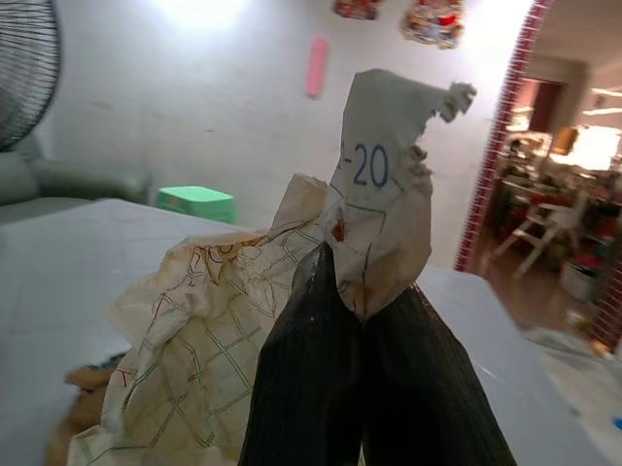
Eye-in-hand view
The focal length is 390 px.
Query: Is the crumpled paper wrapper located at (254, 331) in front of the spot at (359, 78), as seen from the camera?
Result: No.
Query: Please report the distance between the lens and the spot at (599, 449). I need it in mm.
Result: 323
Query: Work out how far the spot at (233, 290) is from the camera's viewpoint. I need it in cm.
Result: 11.9
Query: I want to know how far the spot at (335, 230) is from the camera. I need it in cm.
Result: 7.2
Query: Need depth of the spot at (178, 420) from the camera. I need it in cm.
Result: 10.2
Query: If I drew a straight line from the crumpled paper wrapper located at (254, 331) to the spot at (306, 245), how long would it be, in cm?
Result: 2.8
